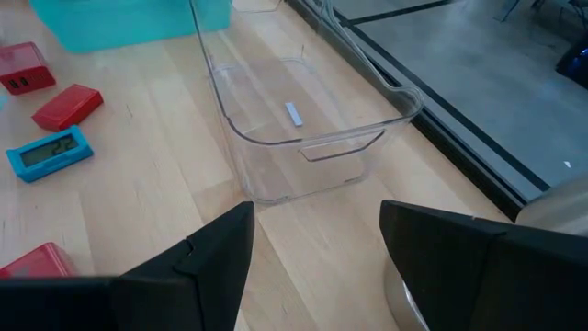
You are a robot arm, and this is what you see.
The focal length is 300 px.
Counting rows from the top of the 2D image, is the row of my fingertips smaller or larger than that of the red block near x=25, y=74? larger
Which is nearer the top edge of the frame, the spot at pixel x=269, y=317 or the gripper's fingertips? the gripper's fingertips
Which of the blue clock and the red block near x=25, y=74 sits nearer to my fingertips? blue clock
